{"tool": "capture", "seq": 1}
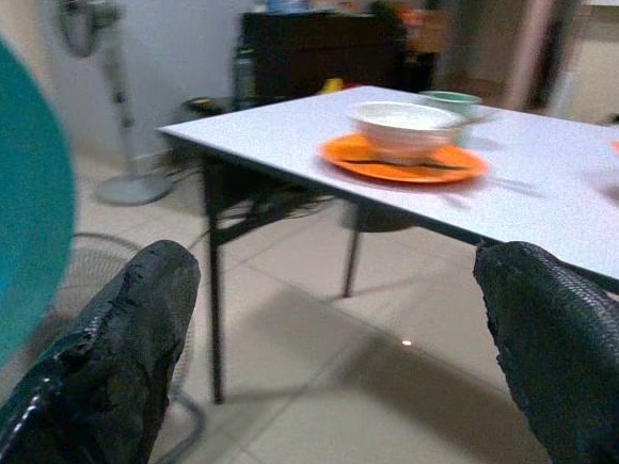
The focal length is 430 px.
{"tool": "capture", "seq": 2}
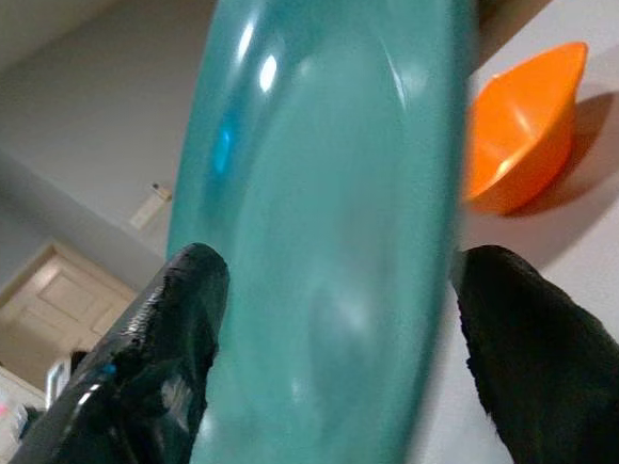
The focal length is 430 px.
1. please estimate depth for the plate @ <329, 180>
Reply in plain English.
The camera is 13.8 cm from the plate @ <329, 180>.
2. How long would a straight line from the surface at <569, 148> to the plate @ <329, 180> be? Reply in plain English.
28.5 cm
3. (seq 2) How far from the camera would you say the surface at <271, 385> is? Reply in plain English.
It's roughly 15.2 cm from the lens.
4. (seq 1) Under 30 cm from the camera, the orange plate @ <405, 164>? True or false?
false
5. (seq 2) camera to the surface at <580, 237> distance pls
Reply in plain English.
About 27.7 cm from the camera.
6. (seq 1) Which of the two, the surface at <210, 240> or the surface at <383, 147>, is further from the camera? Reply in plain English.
The surface at <210, 240>, by depth.
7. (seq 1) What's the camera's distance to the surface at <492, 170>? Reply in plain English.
I'd estimate 61.2 cm.
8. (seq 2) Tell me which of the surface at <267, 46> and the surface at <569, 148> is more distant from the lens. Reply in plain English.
The surface at <569, 148> is more distant.
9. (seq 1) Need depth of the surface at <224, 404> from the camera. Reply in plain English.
Looks like 101.5 cm.
